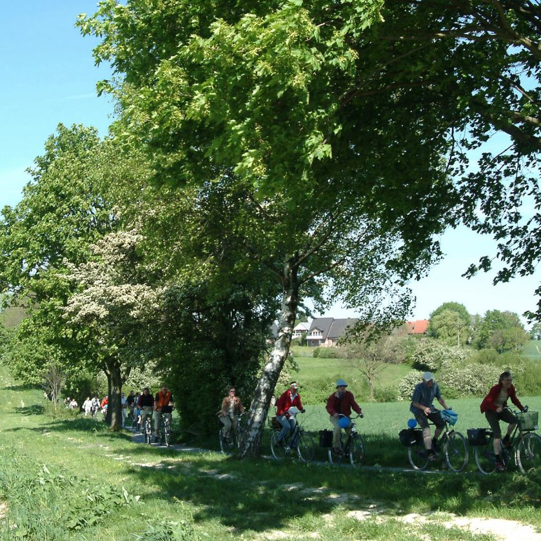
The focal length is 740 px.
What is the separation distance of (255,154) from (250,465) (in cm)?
920

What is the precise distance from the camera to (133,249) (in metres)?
27.6

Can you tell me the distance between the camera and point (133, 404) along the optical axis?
38219 mm

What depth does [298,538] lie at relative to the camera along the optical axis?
874 centimetres

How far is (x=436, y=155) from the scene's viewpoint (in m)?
13.4

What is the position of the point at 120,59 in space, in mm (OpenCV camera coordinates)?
(-2853, -4004, 13969)

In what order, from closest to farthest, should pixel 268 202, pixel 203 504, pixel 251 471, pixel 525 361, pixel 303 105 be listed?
pixel 303 105 → pixel 203 504 → pixel 251 471 → pixel 268 202 → pixel 525 361

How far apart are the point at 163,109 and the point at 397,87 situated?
3873 millimetres

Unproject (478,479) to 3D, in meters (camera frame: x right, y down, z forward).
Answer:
(3.14, 3.16, 11.11)

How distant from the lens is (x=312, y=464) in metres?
15.6

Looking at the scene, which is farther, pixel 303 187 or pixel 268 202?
pixel 268 202

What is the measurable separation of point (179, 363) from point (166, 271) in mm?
5187

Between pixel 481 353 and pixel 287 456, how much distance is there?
48.9 metres

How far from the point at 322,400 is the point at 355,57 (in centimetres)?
5618

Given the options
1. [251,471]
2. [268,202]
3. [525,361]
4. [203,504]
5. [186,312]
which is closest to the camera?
[203,504]

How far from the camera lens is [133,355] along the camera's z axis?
26.4 meters

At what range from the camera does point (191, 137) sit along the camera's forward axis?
11.4 m

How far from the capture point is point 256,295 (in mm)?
24906

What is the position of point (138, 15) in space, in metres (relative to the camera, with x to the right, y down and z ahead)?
(-2.31, -4.46, 12.84)

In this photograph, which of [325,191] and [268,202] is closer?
[325,191]

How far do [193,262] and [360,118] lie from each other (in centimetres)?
867

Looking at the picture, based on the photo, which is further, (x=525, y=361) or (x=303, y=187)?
(x=525, y=361)

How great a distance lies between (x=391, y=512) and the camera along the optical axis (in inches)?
394
